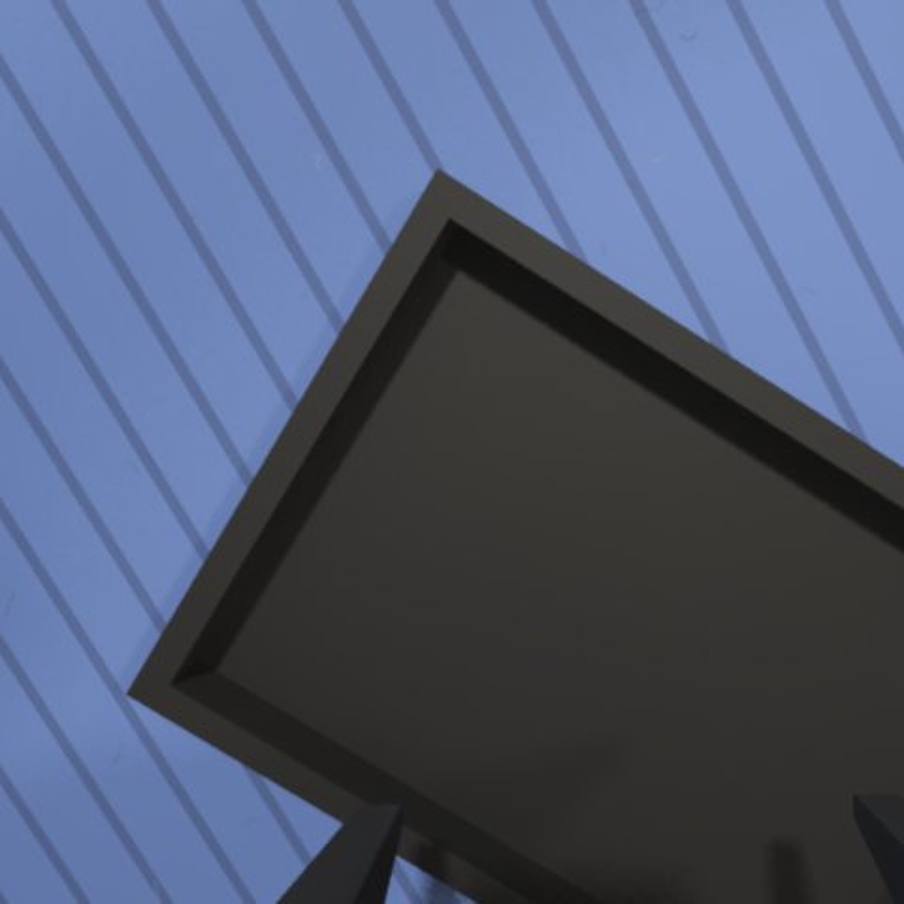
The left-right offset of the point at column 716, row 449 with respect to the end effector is 0.025 m right.
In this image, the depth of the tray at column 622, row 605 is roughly 0.219 m.
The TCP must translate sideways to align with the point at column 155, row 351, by 0.103 m left.
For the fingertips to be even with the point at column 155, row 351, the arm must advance 0.075 m.
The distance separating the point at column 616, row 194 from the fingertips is 0.128 m.
